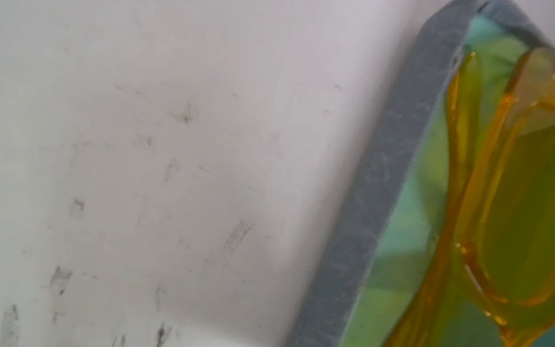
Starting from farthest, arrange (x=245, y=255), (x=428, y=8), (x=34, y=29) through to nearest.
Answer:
(x=428, y=8) → (x=245, y=255) → (x=34, y=29)

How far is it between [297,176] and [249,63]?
0.106 ft

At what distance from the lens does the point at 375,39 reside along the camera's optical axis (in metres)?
0.117

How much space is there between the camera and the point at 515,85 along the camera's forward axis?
11.9cm

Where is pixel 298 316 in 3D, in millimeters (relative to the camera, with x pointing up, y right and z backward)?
(-41, 6, -107)

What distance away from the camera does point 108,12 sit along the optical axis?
0.279 ft

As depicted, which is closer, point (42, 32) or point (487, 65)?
point (42, 32)

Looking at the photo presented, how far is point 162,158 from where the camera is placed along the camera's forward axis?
9.1 centimetres

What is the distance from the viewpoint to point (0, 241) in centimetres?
7.4

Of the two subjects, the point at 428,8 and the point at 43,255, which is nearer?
the point at 43,255

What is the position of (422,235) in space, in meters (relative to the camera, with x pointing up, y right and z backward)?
(-0.018, 0.042, -0.114)

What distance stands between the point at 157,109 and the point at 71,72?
0.070 feet

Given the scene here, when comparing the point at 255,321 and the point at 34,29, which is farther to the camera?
the point at 255,321

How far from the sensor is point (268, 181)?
0.340 feet

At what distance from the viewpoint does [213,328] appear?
0.097 m

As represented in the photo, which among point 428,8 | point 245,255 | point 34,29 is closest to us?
point 34,29

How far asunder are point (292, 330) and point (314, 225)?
31mm

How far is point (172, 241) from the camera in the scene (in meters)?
0.092

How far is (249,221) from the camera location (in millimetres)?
101

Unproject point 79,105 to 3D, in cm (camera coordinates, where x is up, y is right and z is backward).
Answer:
(1.6, -4.8, -8.2)
